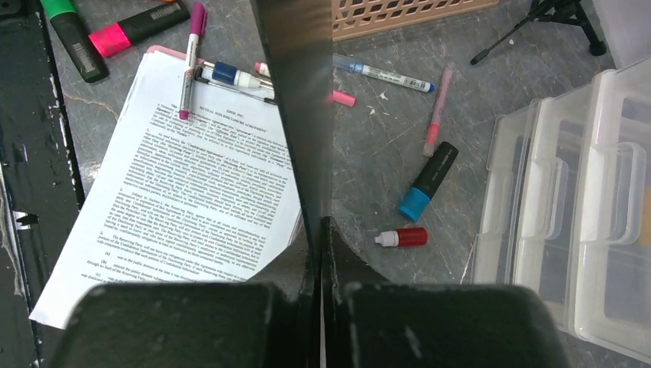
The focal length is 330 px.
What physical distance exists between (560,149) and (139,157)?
0.430 metres

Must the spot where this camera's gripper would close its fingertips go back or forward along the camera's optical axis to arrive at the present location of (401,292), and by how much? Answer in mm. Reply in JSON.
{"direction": "back", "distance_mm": 116}

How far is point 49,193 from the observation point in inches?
13.35

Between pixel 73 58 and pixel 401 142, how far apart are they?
374mm

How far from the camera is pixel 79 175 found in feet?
1.140

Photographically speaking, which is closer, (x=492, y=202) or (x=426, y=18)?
(x=492, y=202)

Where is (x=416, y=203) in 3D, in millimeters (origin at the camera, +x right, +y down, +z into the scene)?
(106, 21, 380)

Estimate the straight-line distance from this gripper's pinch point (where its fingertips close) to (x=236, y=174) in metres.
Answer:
0.239

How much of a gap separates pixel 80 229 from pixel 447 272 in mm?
404

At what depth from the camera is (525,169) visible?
0.355 meters

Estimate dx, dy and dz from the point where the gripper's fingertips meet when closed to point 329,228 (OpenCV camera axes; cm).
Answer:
(0.4, 0.0, -2.6)

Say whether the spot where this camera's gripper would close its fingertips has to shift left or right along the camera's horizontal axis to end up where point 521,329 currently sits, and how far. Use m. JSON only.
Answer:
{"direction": "right", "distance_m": 0.020}

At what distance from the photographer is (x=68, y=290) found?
327 mm

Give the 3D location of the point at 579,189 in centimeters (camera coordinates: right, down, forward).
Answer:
(21.9, 0.4, 28.2)

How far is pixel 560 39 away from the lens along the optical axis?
45.9cm

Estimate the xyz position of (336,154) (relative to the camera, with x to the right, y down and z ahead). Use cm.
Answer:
(1.5, -3.6, 38.8)

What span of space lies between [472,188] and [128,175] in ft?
1.302

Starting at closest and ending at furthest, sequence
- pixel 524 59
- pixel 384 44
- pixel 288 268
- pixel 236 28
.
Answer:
pixel 288 268 < pixel 236 28 < pixel 384 44 < pixel 524 59

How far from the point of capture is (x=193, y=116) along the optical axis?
36.7 cm

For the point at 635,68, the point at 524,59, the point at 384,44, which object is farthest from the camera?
the point at 524,59

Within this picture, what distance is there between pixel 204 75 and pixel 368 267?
35.2 centimetres

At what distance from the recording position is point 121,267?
0.337m

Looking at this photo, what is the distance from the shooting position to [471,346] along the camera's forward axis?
3.0cm

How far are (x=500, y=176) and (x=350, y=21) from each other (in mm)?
256

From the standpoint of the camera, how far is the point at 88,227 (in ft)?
1.105

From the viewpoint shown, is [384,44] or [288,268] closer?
[288,268]

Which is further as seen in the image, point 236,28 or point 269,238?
point 236,28
